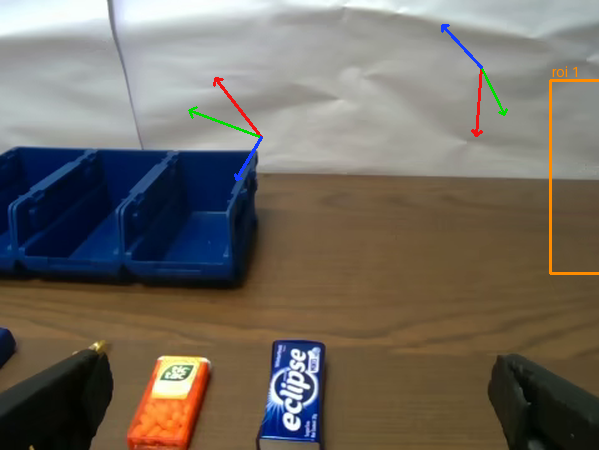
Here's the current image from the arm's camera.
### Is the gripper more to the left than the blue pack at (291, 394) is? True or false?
false

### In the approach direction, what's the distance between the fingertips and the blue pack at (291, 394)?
~99 millimetres

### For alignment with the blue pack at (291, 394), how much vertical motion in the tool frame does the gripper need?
134 millimetres down

